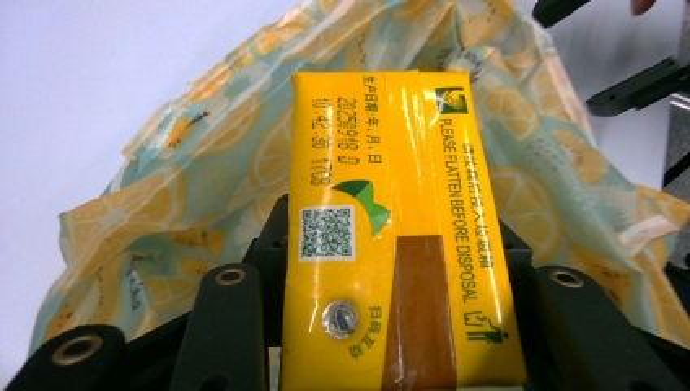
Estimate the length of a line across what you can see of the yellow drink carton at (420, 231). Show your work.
Real span ≈ 4.3 cm
Opposite edges: (288, 231), (498, 231)
Span in the image = 498 − 288 = 210 px
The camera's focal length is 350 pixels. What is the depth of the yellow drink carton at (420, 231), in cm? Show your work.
Distance from the camera = focal length × real span ÷ span in the image = 350 × 4.3 ÷ 210 = 7.2 cm
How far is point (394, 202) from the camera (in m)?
0.07
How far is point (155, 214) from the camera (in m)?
0.12
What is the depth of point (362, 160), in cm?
7.8
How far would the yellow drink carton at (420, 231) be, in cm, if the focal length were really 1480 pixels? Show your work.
Distance from the camera = focal length × real span ÷ span in the image = 1480 × 4.3 ÷ 210 = 30.3 cm
